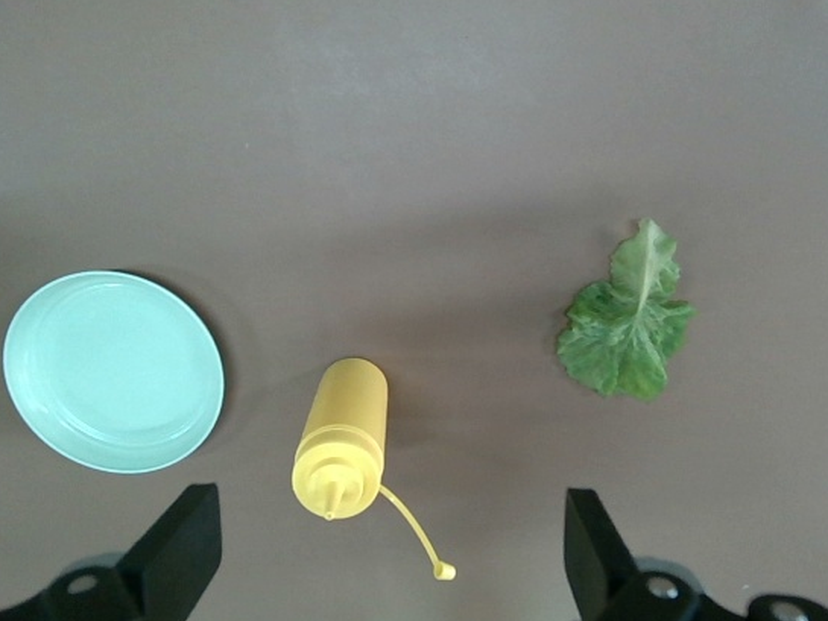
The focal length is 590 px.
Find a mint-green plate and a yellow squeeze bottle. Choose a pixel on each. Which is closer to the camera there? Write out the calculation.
Mint-green plate: pixel (114, 371), depth ≈ 55.2 cm
Yellow squeeze bottle: pixel (339, 460), depth ≈ 40.0 cm
Compare the depths: 40.0 < 55.2
Answer: yellow squeeze bottle
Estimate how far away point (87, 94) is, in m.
0.50
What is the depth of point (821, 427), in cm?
58.7
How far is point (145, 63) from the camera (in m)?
0.49
